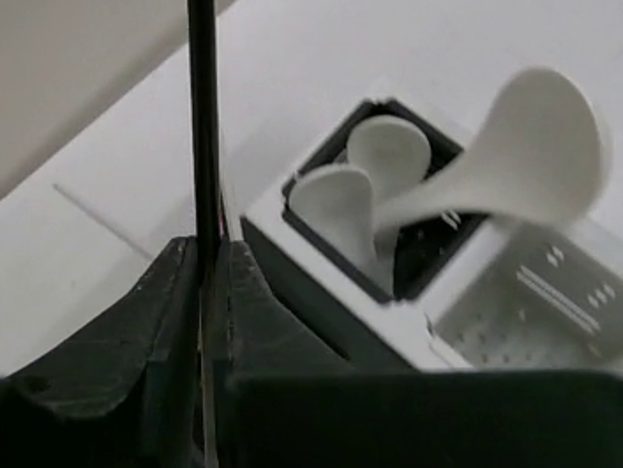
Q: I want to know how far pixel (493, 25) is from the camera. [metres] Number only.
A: 0.519
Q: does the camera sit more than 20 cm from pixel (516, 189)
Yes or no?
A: Yes
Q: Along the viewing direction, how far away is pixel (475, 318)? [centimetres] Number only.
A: 43.6
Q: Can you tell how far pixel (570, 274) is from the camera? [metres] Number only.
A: 0.364
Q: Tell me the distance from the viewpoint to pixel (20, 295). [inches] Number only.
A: 18.6
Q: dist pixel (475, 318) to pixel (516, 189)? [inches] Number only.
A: 5.5
